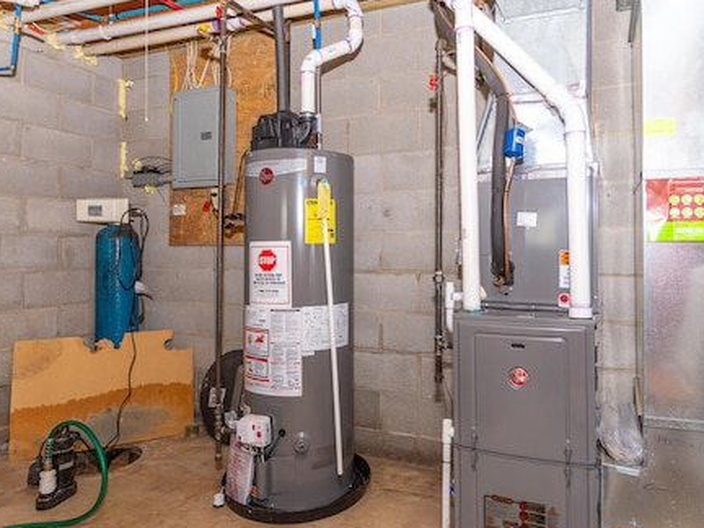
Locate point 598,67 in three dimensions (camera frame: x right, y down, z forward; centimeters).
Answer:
(108, -85, 214)

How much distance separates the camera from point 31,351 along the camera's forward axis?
2777 mm

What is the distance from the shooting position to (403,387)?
260 centimetres

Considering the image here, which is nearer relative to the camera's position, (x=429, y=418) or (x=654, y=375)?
(x=654, y=375)

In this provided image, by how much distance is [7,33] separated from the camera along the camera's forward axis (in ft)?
9.68

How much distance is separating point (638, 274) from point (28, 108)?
3.25 metres

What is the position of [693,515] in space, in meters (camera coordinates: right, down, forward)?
(1.12, 0.82, 1.54)

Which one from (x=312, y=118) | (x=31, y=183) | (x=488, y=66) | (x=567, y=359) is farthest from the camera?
(x=31, y=183)

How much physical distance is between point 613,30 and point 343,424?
2068 millimetres

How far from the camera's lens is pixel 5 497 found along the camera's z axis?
2.33 meters

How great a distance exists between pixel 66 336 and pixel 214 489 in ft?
4.83

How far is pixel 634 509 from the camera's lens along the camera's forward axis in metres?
1.59

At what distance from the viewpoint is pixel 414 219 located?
257 centimetres

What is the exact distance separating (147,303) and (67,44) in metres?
1.60

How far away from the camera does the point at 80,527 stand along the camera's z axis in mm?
2063

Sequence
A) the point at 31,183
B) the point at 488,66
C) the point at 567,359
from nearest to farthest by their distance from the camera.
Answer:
the point at 567,359 → the point at 488,66 → the point at 31,183

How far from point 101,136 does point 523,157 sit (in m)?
2.72

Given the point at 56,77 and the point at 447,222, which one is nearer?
the point at 447,222

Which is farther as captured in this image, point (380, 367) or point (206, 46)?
point (206, 46)

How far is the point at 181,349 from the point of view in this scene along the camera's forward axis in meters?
3.21

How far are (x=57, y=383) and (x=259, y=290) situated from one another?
1.45 meters

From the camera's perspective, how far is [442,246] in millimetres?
2455

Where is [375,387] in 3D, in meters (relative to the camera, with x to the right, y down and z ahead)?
(0.13, 0.66, 2.69)
